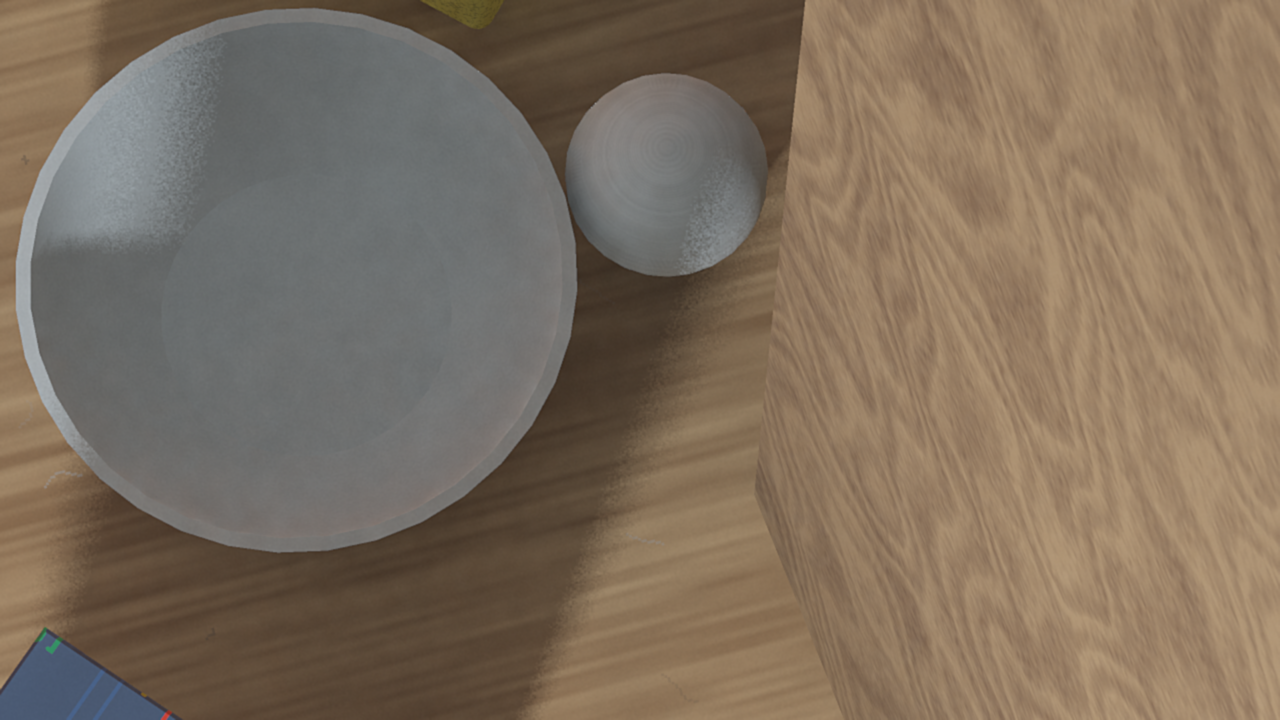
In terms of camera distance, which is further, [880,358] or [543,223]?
[543,223]

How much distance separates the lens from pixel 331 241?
1.059m

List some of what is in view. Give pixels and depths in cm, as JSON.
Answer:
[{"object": "bowl", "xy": [296, 280], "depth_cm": 105.7}]

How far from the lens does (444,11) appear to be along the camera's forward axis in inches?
42.20

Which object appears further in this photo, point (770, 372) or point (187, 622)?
point (187, 622)

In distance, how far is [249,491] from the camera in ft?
3.407

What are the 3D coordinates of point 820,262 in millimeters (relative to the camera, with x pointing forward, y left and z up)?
(806, -29, 16)

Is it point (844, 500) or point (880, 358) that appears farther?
point (844, 500)

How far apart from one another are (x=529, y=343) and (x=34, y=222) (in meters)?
0.106

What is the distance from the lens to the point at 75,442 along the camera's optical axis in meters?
1.016

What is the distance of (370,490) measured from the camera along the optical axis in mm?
1038

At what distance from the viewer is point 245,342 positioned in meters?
1.054

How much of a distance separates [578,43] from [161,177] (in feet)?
0.313

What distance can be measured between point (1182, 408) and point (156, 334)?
1.739 feet

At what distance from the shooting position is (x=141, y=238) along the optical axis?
1055 millimetres

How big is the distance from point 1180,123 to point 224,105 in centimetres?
57.6

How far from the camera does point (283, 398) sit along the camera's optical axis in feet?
3.449

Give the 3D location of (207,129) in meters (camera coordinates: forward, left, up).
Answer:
(1.055, 0.092, 0.049)
